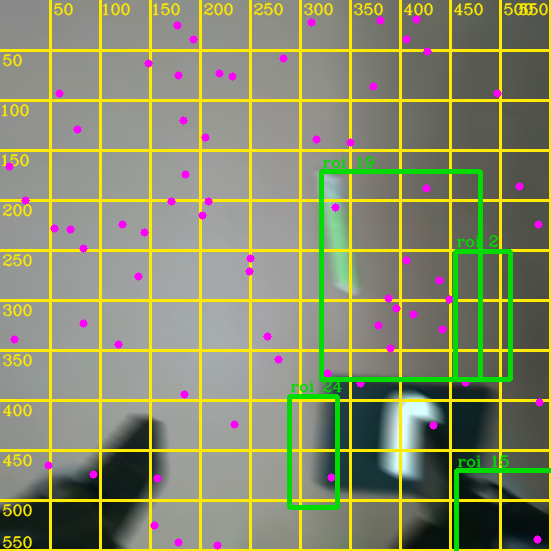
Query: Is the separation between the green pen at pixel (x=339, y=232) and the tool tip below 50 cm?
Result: yes
